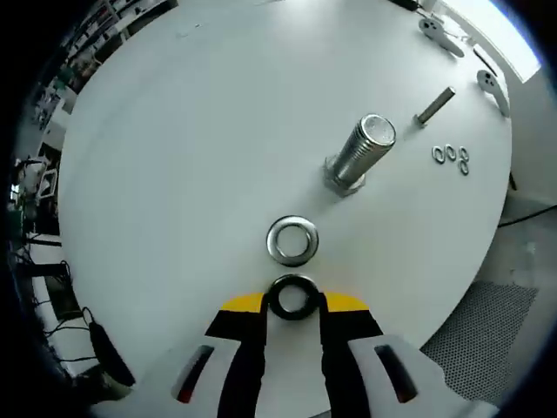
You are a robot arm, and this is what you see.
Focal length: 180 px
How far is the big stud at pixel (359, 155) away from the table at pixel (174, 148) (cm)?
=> 15.8 centimetres
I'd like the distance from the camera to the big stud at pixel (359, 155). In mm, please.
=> 81 millimetres
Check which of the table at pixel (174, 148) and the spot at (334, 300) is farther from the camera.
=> The table at pixel (174, 148)
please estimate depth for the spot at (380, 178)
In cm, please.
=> 13.5 centimetres
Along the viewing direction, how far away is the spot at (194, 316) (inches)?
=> 4.9 inches
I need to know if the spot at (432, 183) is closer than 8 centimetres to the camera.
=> No
